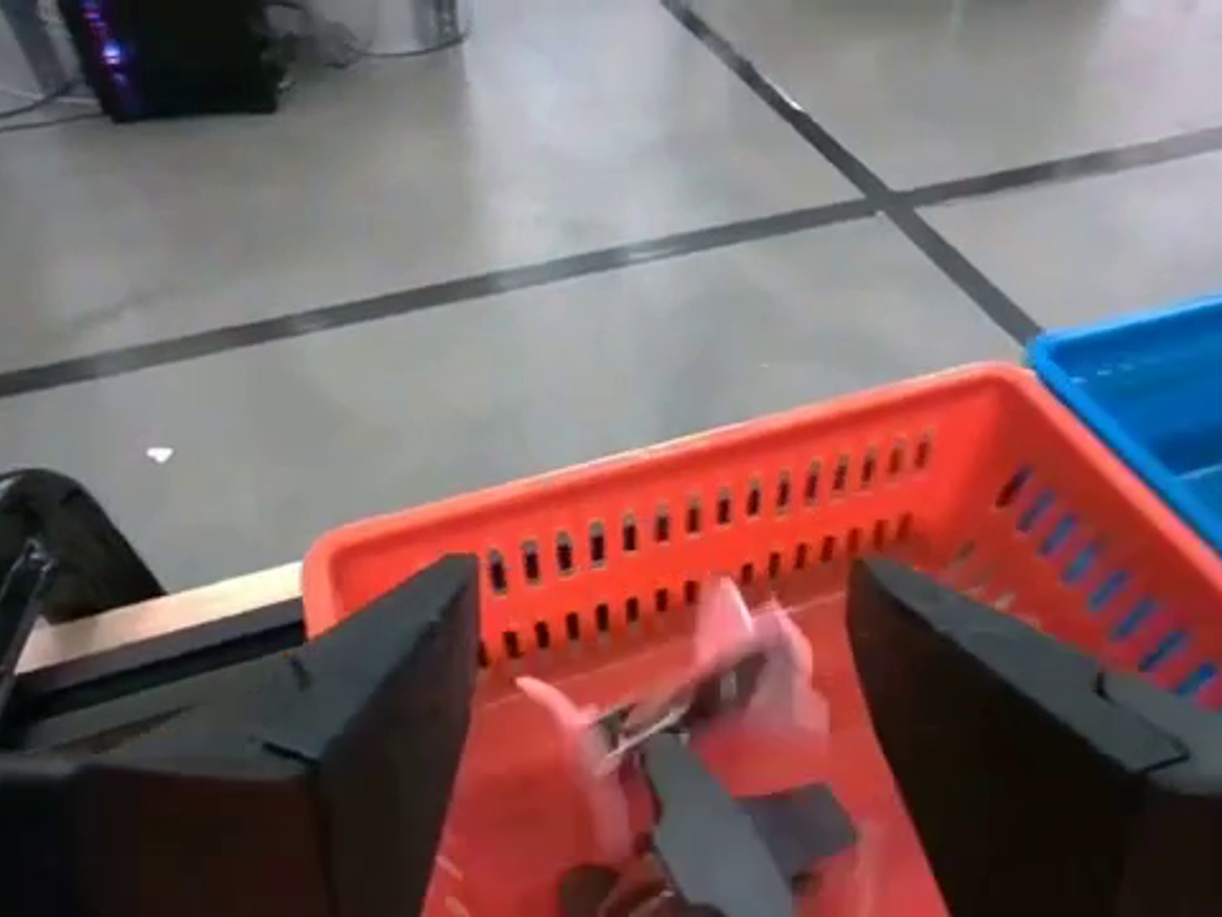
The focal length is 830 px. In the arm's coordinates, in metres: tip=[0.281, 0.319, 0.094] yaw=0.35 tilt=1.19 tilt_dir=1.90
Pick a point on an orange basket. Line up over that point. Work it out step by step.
Orange basket: pixel (971, 472)
Going straight down, the gripper lands at: (631, 854)
Error right in the image ≈ 0.077 m
Error up in the image ≈ 0.069 m
Image right, in the arm's axes = (cos(yaw), sin(yaw)) = (cos(0.35), sin(0.35)) = (0.939, 0.343)
Image up, in the arm's axes = (-sin(yaw), cos(yaw)) = (-0.343, 0.939)
Move = error right * image right + error up * image up = 0.077 * (0.939, 0.343) + 0.069 * (-0.343, 0.939) = (0.049, 0.091) m
Goal = tip + move = (0.281, 0.319) + (0.049, 0.091) = (0.330, 0.410) m
Length of the move = sqrt(0.049^2 + 0.091^2) = 0.103 m
Lined up to begin with (within 0.02 m)? 0.103 >= 0.02, so no
